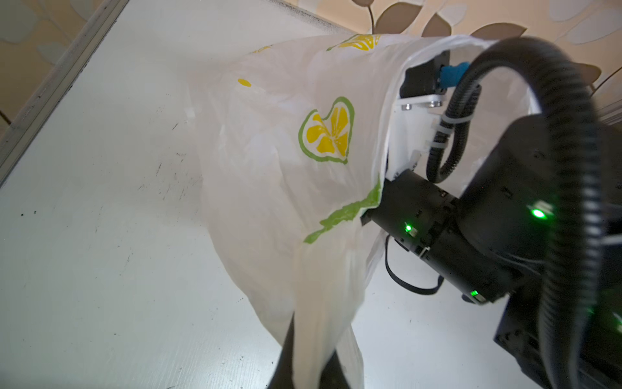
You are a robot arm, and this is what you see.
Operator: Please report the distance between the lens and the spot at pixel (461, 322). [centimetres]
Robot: About 35.9 centimetres.
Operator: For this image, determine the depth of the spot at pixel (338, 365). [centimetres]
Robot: About 6.4 centimetres.
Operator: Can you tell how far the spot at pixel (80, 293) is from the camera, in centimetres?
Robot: About 24.7 centimetres.
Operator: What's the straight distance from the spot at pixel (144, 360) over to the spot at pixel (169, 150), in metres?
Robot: About 0.249 metres.
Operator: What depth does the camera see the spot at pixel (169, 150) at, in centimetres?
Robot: About 31.9 centimetres.
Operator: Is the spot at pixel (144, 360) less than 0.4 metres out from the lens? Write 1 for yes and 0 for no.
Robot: 1
